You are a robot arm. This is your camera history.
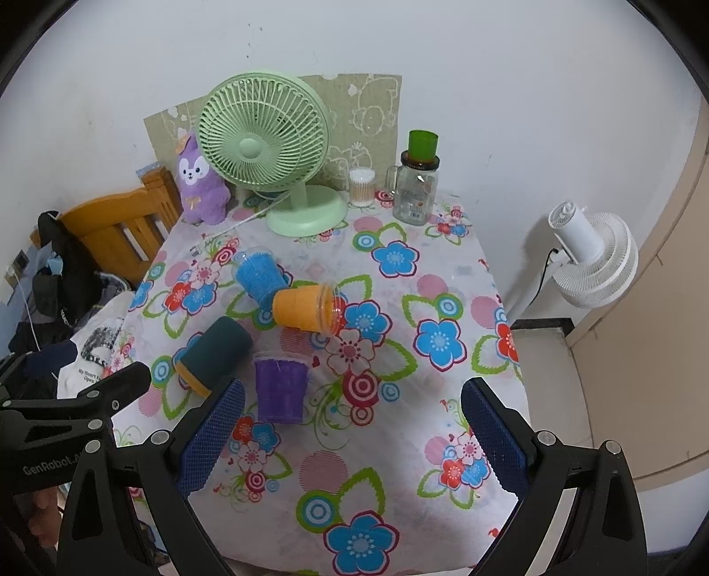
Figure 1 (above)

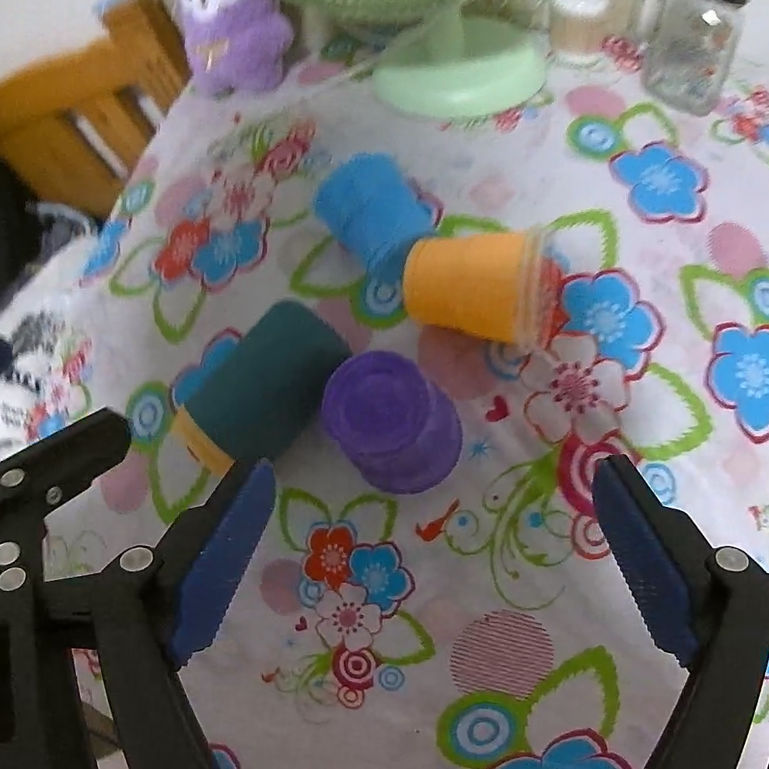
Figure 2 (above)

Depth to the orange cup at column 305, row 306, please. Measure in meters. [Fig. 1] 0.354 m.
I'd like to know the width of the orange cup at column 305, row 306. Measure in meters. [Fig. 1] 0.064 m.
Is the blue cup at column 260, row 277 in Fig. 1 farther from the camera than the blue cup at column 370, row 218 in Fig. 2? Yes.
